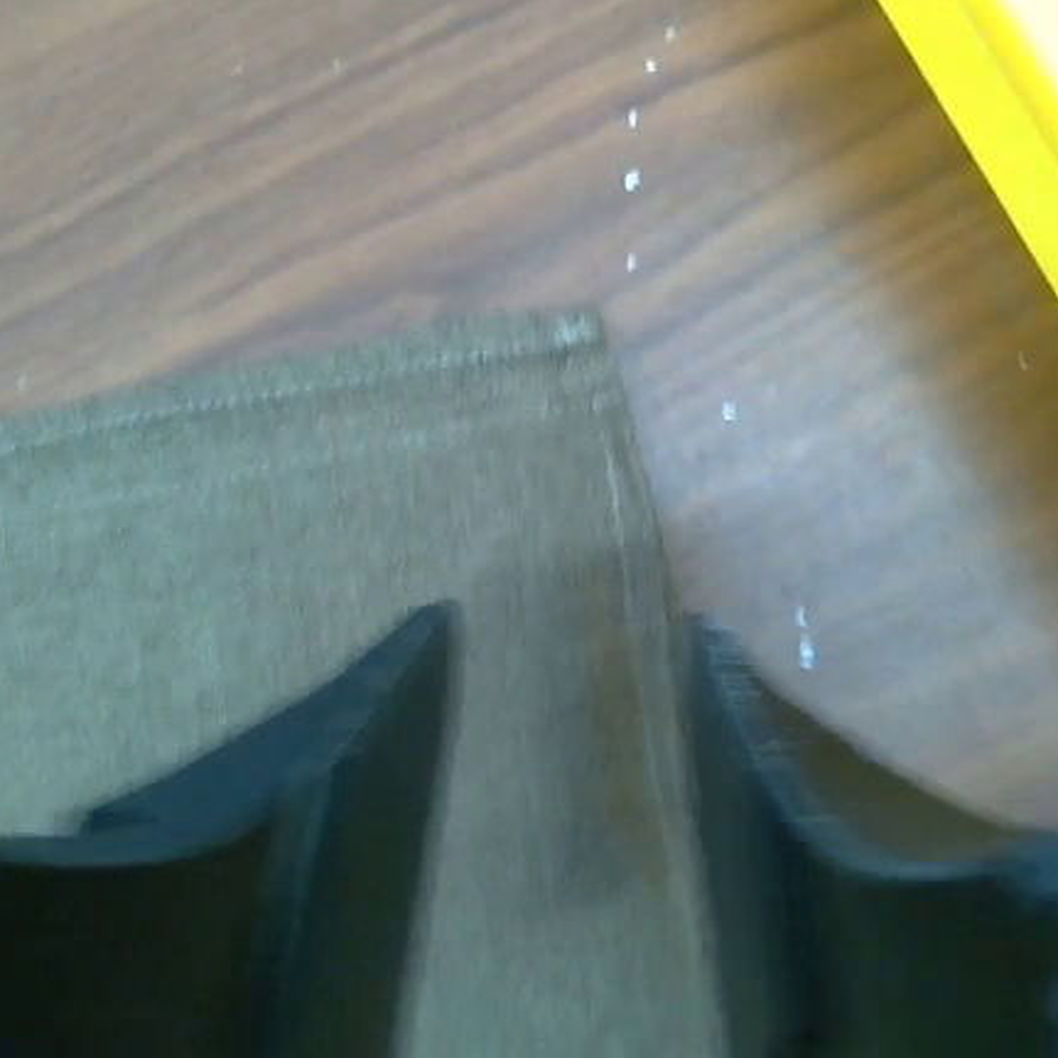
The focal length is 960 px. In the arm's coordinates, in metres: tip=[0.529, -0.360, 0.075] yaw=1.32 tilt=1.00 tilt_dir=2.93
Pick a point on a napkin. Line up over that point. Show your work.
Napkin: pixel (190, 543)
Going straight down, the gripper lands at: (590, 632)
Error right in the picture ≈ -0.084 m
Error up in the picture ≈ 0.018 m
Picture right, in the arm's axes = (cos(yaw), sin(yaw)) = (cos(1.32), sin(1.32)) = (0.248, 0.969)
Picture up, in the arm's axes = (-sin(yaw), cos(yaw)) = (-0.969, 0.248)
Move = error right * picture right + error up * picture up = -0.084 * (0.248, 0.969) + 0.018 * (-0.969, 0.248) = (-0.038, -0.077) m
Target = tip + move = (0.529, -0.360) + (-0.038, -0.077) = (0.491, -0.437) m
Length of the move = sqrt((-0.038)^2 + (-0.077)^2) = 0.086 m
Lined up to begin with (within 0.02 m)? 0.086 >= 0.02, so no
